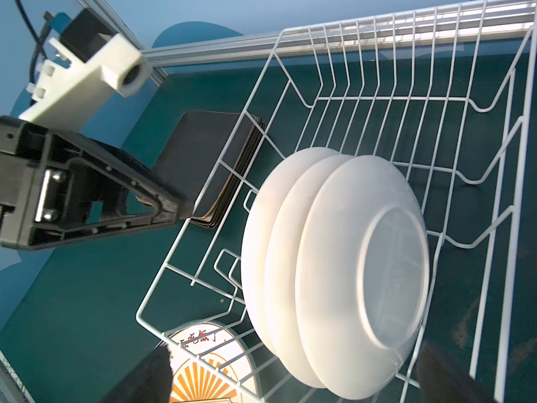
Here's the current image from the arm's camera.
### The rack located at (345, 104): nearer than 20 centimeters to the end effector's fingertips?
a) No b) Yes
a

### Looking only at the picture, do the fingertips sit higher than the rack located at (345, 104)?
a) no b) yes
a

